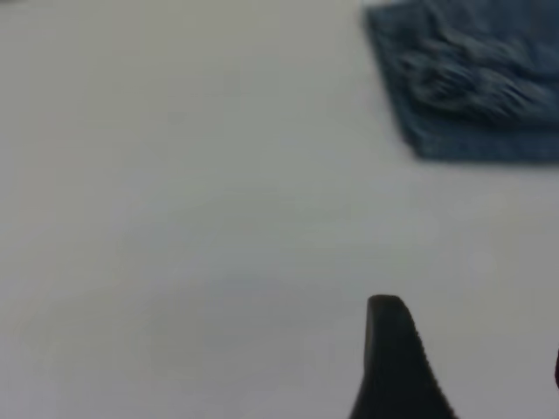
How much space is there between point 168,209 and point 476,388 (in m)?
0.30

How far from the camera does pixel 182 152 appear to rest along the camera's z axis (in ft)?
1.73

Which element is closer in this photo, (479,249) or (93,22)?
(479,249)

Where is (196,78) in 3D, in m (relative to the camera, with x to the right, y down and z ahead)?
(-0.096, -0.148, 0.575)

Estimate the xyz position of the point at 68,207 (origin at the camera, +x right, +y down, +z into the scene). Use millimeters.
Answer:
(-200, -8, 497)

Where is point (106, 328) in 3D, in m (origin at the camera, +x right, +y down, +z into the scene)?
(-0.146, 0.092, 0.439)

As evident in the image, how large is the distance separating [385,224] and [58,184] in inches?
12.15

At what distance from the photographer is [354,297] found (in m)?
0.45

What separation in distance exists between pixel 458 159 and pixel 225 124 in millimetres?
232

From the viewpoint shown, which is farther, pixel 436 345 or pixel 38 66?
pixel 38 66

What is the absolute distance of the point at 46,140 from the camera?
535mm

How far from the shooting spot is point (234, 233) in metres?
0.48

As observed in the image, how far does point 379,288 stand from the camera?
45.4 centimetres

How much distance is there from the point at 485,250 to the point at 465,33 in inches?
9.48

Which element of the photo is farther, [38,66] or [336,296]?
[38,66]

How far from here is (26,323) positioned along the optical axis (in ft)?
1.45

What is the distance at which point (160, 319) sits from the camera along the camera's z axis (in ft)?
1.45

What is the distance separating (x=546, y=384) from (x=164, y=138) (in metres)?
0.40

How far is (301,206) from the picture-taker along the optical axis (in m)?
0.50

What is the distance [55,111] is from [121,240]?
0.570 ft

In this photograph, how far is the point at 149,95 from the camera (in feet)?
1.85
